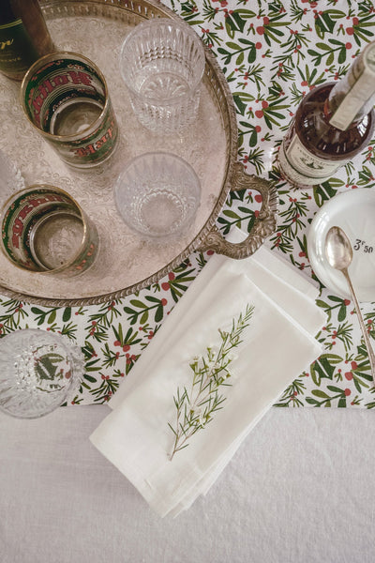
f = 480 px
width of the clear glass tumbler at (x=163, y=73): 8.5 cm.
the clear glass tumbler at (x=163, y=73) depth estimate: 51.9 cm.
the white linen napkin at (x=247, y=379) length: 26.9 cm.
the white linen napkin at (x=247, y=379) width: 13.4 cm.
